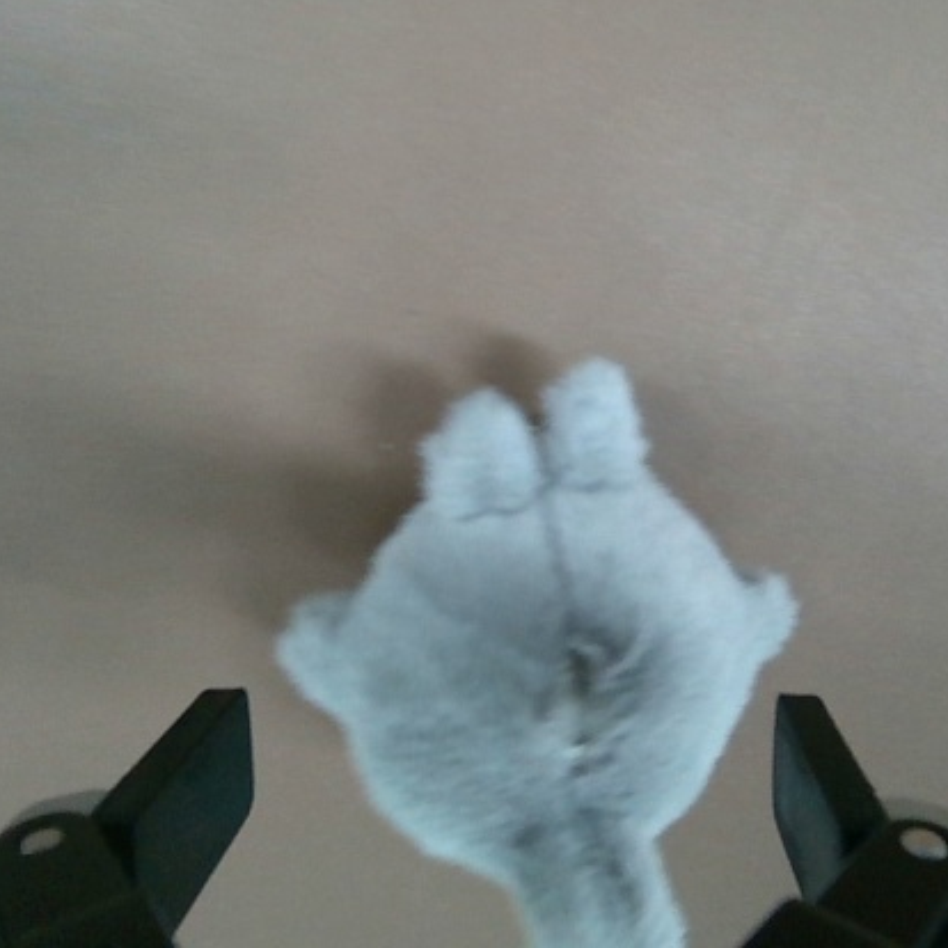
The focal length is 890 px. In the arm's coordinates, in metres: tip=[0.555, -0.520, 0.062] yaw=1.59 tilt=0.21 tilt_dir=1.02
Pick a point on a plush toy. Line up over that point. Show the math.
Plush toy: pixel (539, 667)
Where the gripper would land: (509, 728)
Gap right in the picture ≈ 0.007 m
Gap up in the picture ≈ 0.011 m
Picture right, in the arm's axes = (cos(yaw), sin(yaw)) = (cos(1.59), sin(1.59)) = (-0.019, 1.000)
Picture up, in the arm's axes = (-sin(yaw), cos(yaw)) = (-1.000, -0.019)
Move = gap right × picture right + gap up × picture up = 0.007 × (-0.019, 1.000) + 0.011 × (-1.000, -0.019) = (-0.011, 0.007) m
New position = tip + move = (0.555, -0.520) + (-0.011, 0.007) = (0.544, -0.513) m
Length of the move = √((-0.011)² + 0.007²) = 0.013 m
Already lined up (within 0.02 m)? 0.013 < 0.02, so yes
